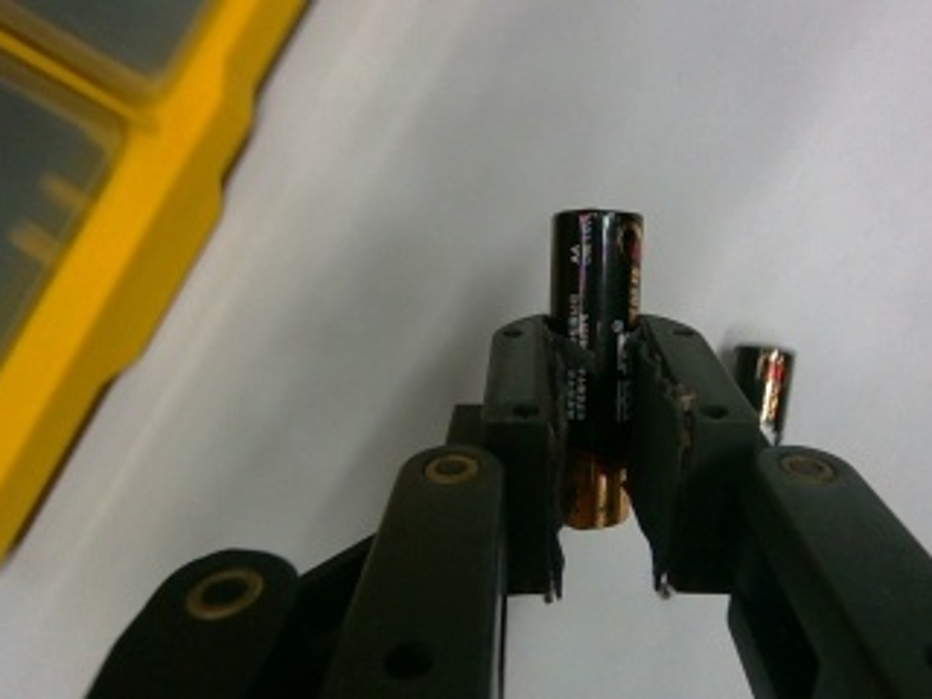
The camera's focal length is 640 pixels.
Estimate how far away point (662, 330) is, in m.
0.10
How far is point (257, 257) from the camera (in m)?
0.17
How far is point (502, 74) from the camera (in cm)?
17.0
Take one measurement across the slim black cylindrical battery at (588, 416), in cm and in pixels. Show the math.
Actual size ≈ 4.7 cm
Edges: (583, 526), (598, 212)
Apparent size = √((598 − 583)² + (526 − 212)²) = 314 px
